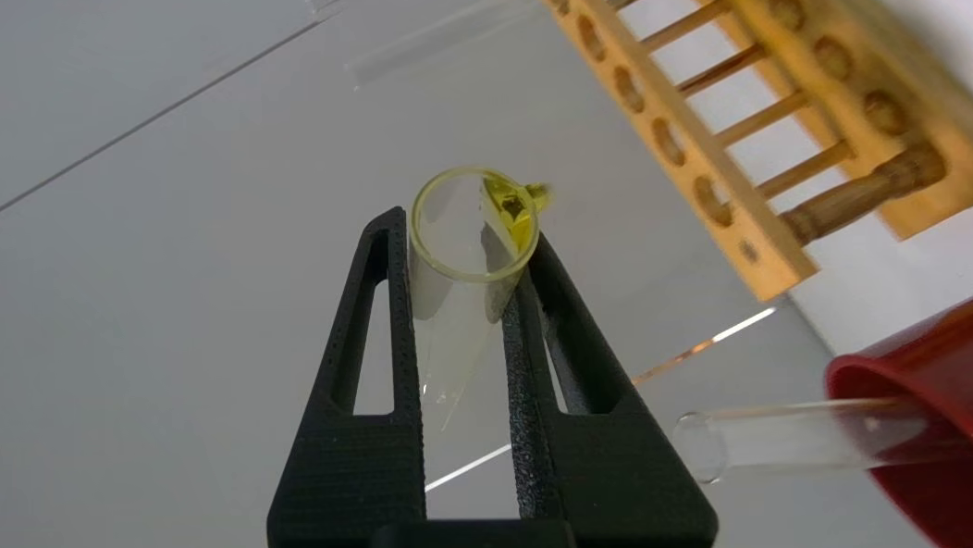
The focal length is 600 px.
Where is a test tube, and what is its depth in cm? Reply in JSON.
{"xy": [867, 433], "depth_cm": 16.7}
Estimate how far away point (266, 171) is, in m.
0.519
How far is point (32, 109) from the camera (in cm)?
58.8
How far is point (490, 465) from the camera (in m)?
0.418
